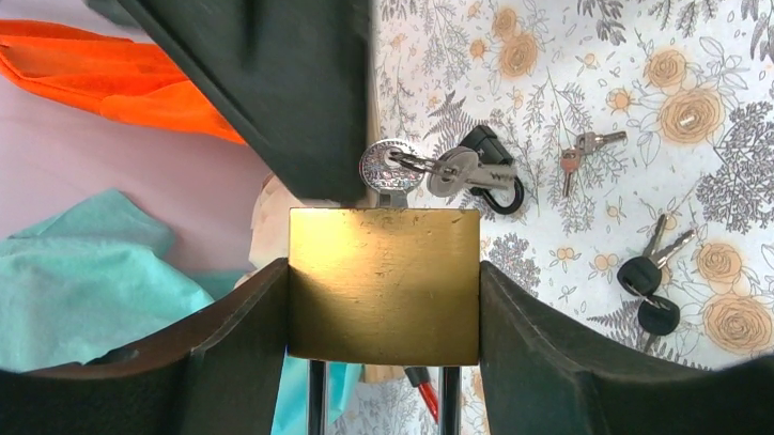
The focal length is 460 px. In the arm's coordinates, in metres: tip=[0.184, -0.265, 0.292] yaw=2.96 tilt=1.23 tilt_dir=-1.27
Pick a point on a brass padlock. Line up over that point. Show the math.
Brass padlock: pixel (384, 263)
Where the gripper would land: (384, 266)
Offset right in the picture: about 0.016 m
Offset up in the picture: about 0.002 m
Picture right, in the arm's axes = (cos(yaw), sin(yaw)) = (cos(2.96), sin(2.96)) = (-0.984, 0.181)
Picture up, in the arm's axes = (-sin(yaw), cos(yaw)) = (-0.181, -0.984)
Move = offset right * picture right + offset up * picture up = 0.016 * (-0.984, 0.181) + 0.002 * (-0.181, -0.984) = (-0.016, 0.001) m
Target = tip + move = (0.184, -0.265) + (-0.016, 0.001) = (0.168, -0.264) m
Distance to move = sqrt((-0.016)^2 + 0.001^2) = 0.016 m
Lined up to begin with (within 0.02 m)? 0.016 < 0.02, so yes
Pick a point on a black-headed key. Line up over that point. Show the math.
Black-headed key: pixel (658, 311)
Where the gripper would land: (384, 266)
Offset right in the picture: about -0.030 m, after correcting for the viewing angle (in raw pixels, the point is right of the landing spot)
Offset up in the picture: about -0.035 m
Picture right, in the arm's axes = (cos(yaw), sin(yaw)) = (cos(2.96), sin(2.96)) = (-0.984, 0.181)
Picture up, in the arm's axes = (-sin(yaw), cos(yaw)) = (-0.181, -0.984)
Move = offset right * picture right + offset up * picture up = -0.030 * (-0.984, 0.181) + (-0.035) * (-0.181, -0.984) = (0.036, 0.029) m
Target = tip + move = (0.184, -0.265) + (0.036, 0.029) = (0.220, -0.236) m
Distance to move = sqrt(0.036^2 + 0.029^2) = 0.046 m
Lined up to begin with (within 0.02 m)? 0.046 >= 0.02, so no
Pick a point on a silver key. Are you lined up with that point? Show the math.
Silver key: pixel (588, 140)
Where the gripper would land: (384, 266)
Offset right in the picture: about -0.077 m, after correcting for the viewing angle (in raw pixels, the point is right of the landing spot)
Offset up in the picture: about 0.103 m
Picture right, in the arm's axes = (cos(yaw), sin(yaw)) = (cos(2.96), sin(2.96)) = (-0.984, 0.181)
Picture up, in the arm's axes = (-sin(yaw), cos(yaw)) = (-0.181, -0.984)
Move = offset right * picture right + offset up * picture up = -0.077 * (-0.984, 0.181) + 0.103 * (-0.181, -0.984) = (0.057, -0.115) m
Target = tip + move = (0.184, -0.265) + (0.057, -0.115) = (0.241, -0.380) m
Distance to move = sqrt(0.057^2 + (-0.115)^2) = 0.128 m
Lined up (within 0.02 m)? 0.128 >= 0.02, so no
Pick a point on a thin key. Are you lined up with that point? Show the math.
Thin key: pixel (570, 160)
Where the gripper would land: (384, 266)
Offset right in the picture: about -0.095 m, after correcting for the viewing angle (in raw pixels, the point is right of the landing spot)
Offset up in the picture: about 0.088 m
Picture right, in the arm's axes = (cos(yaw), sin(yaw)) = (cos(2.96), sin(2.96)) = (-0.984, 0.181)
Picture up, in the arm's axes = (-sin(yaw), cos(yaw)) = (-0.181, -0.984)
Move = offset right * picture right + offset up * picture up = -0.095 * (-0.984, 0.181) + 0.088 * (-0.181, -0.984) = (0.078, -0.104) m
Target = tip + move = (0.184, -0.265) + (0.078, -0.104) = (0.262, -0.369) m
Distance to move = sqrt(0.078^2 + (-0.104)^2) = 0.130 m
Lined up (within 0.02 m)? 0.130 >= 0.02, so no
